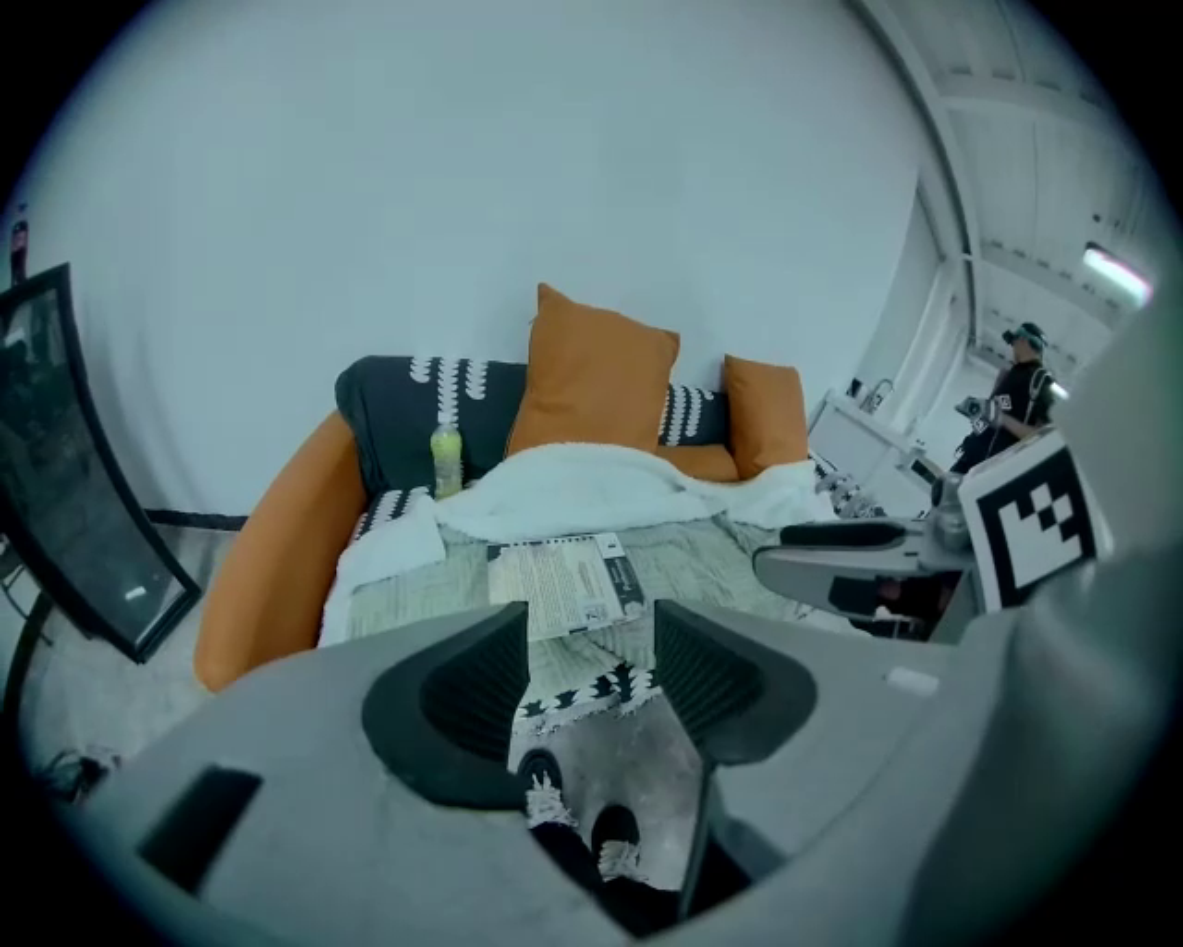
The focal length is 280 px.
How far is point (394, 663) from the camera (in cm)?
5.1
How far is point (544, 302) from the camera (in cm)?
55.2
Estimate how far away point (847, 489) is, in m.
0.83
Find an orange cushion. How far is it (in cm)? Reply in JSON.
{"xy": [597, 372], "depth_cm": 55.7}
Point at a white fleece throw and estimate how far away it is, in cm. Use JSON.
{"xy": [548, 491], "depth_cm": 53.5}
